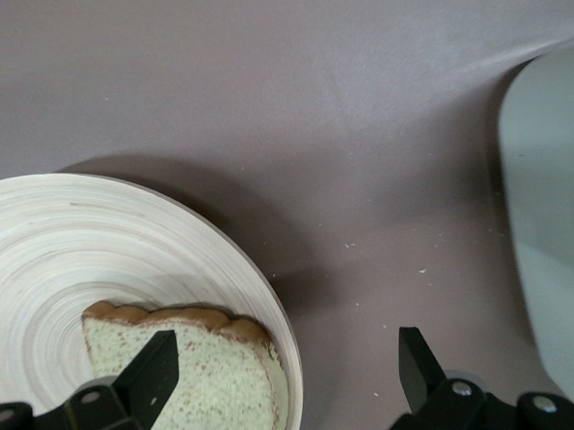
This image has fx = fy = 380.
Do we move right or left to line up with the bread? Going by the photo, left.
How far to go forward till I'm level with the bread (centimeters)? About 7.4 cm.
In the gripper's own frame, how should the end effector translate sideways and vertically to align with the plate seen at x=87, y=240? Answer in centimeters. Go 14.2 cm to the left and 2.1 cm up.
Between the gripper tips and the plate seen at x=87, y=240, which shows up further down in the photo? The gripper tips are further down in the photo.
